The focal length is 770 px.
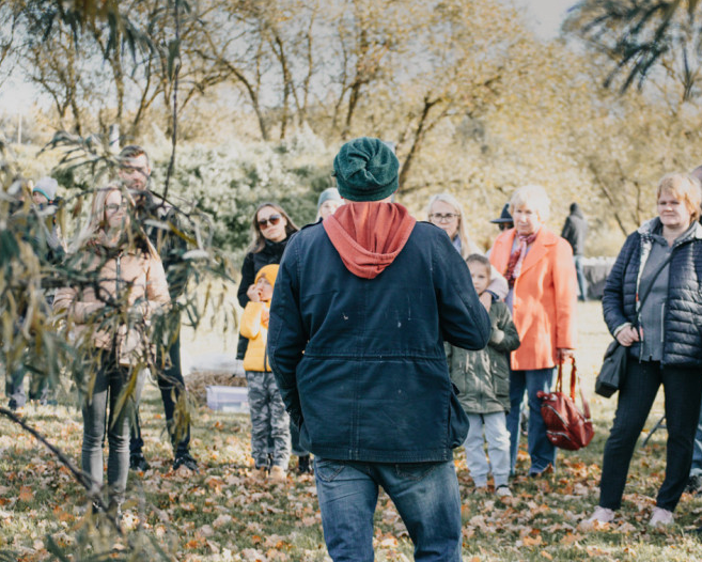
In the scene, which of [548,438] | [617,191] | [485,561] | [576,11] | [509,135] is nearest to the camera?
[576,11]

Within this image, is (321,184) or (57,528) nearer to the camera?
(57,528)

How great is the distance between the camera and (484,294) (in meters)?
5.41

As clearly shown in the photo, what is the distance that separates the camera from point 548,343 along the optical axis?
19.3 feet

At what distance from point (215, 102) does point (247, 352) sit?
19.0 metres

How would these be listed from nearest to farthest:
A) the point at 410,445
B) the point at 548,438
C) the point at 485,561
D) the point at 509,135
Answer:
the point at 410,445, the point at 485,561, the point at 548,438, the point at 509,135

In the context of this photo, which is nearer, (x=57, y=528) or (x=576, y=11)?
(x=576, y=11)

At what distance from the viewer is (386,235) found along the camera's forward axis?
257 centimetres

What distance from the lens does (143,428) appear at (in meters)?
7.41

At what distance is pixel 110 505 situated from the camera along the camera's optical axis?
1.94 m

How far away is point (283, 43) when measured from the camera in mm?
21870

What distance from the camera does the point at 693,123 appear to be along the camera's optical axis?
2752 centimetres

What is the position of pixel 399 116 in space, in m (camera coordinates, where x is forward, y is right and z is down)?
(21.85, 1.36, -4.65)

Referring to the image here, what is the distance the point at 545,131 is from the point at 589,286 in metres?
4.78

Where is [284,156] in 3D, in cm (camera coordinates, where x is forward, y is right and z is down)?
(1866, -160, -302)

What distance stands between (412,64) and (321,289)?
19661 millimetres

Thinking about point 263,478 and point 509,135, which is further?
point 509,135

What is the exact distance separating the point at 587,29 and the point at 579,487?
471cm

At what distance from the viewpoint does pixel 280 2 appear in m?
21.2

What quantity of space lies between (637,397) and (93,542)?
354cm

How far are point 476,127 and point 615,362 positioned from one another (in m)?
18.7

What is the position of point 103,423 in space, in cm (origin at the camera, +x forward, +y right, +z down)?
(439, -142, 81)

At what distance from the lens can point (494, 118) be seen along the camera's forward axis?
21439 millimetres
